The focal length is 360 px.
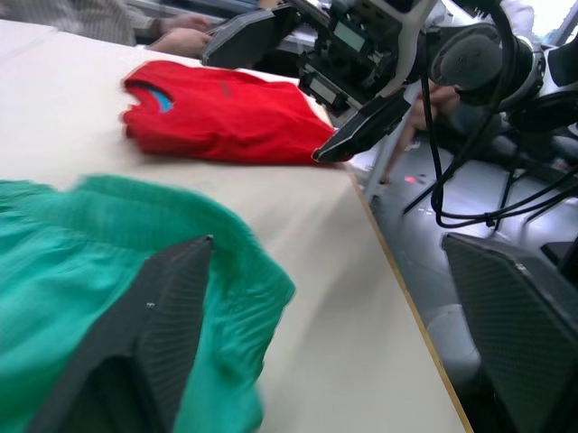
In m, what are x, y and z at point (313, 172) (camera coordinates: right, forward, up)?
(0.026, 0.372, 0.045)

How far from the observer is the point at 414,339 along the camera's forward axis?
0.22 m

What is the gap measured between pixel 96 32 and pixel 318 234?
0.87m

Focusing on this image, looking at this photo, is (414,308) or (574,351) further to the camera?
(414,308)

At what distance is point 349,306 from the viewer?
0.23 m

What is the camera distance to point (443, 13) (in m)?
0.23

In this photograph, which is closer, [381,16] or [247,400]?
[247,400]

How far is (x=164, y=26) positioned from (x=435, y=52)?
0.85 metres

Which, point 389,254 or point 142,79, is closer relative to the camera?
point 389,254

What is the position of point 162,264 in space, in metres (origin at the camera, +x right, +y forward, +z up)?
(-0.027, 0.075, -0.010)

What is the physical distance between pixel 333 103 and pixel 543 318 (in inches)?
7.91

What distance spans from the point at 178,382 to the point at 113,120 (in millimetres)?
365

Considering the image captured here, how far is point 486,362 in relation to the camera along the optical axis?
0.257 feet

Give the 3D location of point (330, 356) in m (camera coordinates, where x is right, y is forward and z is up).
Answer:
(0.022, 0.191, -0.076)

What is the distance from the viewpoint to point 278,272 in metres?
0.16

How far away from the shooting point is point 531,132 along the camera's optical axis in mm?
335

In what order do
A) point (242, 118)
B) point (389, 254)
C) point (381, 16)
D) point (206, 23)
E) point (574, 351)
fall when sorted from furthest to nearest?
point (206, 23) → point (242, 118) → point (389, 254) → point (381, 16) → point (574, 351)

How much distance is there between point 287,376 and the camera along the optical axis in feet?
0.56

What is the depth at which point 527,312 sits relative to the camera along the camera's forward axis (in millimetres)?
66

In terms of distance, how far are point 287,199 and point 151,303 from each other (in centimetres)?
26.0

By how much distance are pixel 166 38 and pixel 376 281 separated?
2.782 feet

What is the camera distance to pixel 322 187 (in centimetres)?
35.2

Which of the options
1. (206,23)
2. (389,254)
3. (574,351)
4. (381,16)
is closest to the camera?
(574,351)
